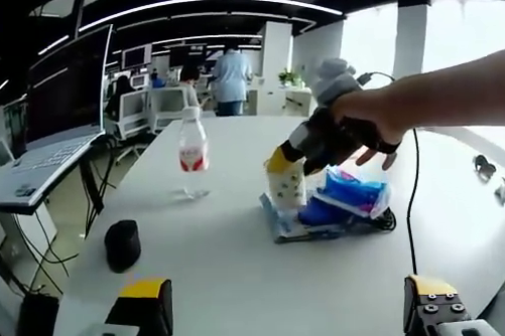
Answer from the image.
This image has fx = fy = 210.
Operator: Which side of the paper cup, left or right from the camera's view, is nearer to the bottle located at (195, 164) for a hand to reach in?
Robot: left
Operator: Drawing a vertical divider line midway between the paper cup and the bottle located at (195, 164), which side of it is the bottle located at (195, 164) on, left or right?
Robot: left
